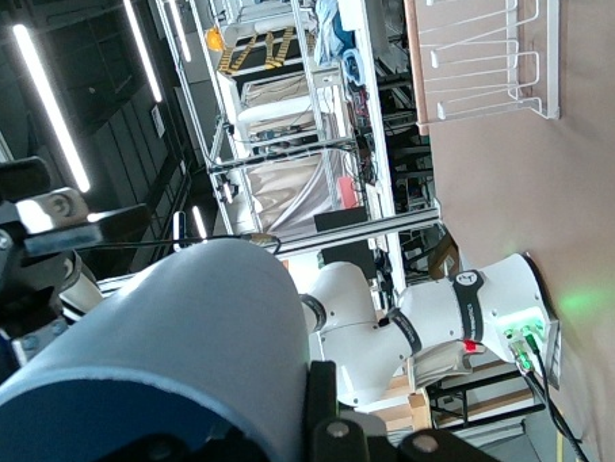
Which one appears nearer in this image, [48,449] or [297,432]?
[297,432]

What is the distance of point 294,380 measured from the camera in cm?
13.6

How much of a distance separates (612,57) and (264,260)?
0.556 metres

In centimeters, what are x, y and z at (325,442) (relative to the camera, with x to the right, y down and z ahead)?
(0.4, 4.5, 11.6)

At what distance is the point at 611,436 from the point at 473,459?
2.769 ft

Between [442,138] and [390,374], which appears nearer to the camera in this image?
[390,374]

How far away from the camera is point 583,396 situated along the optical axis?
0.851m

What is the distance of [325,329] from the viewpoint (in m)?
0.882

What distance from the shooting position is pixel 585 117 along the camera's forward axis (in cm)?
63.8

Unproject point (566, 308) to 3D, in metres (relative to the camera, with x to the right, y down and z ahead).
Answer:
(0.424, 0.126, 0.837)

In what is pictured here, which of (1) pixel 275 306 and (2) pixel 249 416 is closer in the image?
(2) pixel 249 416

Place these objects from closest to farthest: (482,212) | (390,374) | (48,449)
1. (48,449)
2. (390,374)
3. (482,212)

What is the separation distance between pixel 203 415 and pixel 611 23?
22.97 inches

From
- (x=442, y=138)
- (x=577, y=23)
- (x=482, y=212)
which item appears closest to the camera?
(x=577, y=23)

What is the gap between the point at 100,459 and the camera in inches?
4.45

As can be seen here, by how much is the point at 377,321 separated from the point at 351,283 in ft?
0.267

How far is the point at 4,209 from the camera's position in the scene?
0.329 metres

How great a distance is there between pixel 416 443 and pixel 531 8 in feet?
2.451

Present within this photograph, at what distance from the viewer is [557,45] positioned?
661mm

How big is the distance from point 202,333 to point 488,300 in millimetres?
874

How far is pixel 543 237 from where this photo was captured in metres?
0.864

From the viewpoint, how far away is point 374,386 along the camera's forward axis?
885 millimetres

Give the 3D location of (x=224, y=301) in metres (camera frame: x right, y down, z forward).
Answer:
(-0.021, 0.018, 0.138)
